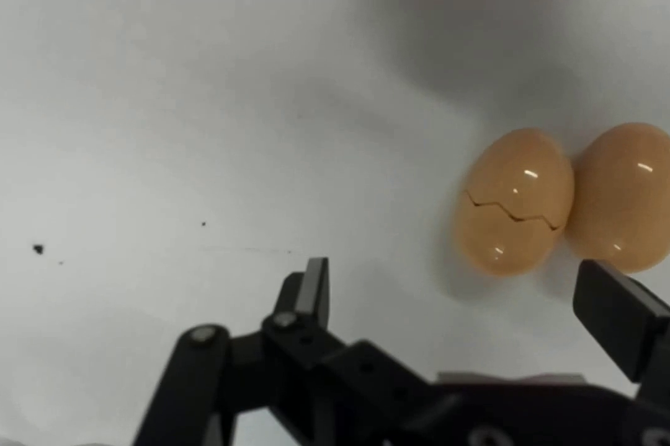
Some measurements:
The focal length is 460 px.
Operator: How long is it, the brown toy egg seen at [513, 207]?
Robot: roughly 5.9 centimeters
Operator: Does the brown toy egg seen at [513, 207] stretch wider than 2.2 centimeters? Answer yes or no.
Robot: yes
